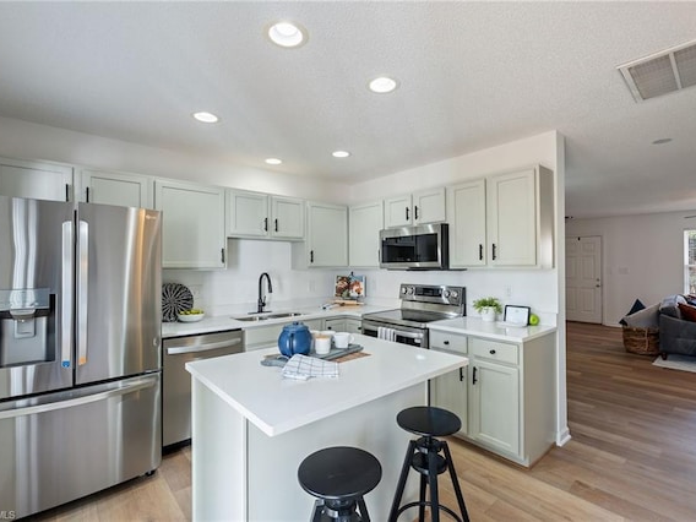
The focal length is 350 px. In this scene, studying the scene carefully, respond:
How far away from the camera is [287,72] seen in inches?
76.7

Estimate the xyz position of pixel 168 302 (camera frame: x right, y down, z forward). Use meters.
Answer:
(-1.59, 0.37, 3.15)

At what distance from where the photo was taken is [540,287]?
2894mm

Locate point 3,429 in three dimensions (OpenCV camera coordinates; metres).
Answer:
(-1.85, 0.90, 1.92)

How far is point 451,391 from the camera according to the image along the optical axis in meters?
2.86

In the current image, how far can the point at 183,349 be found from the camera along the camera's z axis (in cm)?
273

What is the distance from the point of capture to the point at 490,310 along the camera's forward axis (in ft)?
10.1

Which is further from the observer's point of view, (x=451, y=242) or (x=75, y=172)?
(x=451, y=242)

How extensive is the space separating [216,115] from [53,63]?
882mm

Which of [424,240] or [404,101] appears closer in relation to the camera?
[404,101]

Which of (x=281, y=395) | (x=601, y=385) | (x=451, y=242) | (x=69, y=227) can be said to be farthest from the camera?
(x=601, y=385)

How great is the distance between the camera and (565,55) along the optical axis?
1770 mm

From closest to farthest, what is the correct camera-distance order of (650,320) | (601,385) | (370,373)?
1. (370,373)
2. (601,385)
3. (650,320)

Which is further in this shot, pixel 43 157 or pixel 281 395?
pixel 43 157

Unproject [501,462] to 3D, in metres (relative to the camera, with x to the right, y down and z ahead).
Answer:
(1.13, 1.48, 2.55)

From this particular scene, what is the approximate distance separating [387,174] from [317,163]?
3.05 ft

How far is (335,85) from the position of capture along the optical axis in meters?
2.08

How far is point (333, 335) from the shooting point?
205 cm

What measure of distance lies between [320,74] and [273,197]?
1.86 m

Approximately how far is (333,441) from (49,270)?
1.84 m

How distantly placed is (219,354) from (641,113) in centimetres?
367

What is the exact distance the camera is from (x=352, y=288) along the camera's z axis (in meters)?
4.47

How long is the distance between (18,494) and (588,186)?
625 cm
